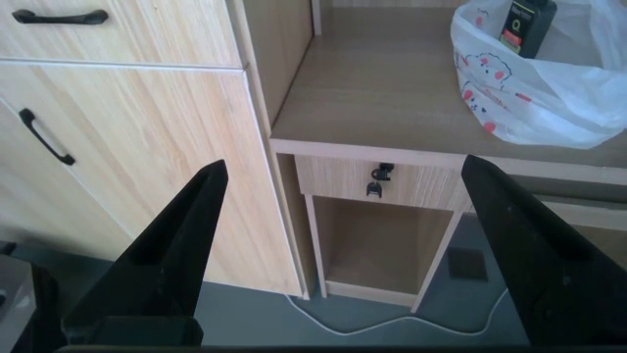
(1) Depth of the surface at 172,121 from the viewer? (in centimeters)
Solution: Looks like 47.6 centimeters.
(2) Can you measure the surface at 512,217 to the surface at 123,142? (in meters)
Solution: Close to 0.584 meters.
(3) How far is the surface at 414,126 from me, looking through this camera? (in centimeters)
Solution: Around 47.3 centimeters.
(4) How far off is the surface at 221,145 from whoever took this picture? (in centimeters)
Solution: Close to 49.9 centimeters.
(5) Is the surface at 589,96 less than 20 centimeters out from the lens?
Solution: Nope.
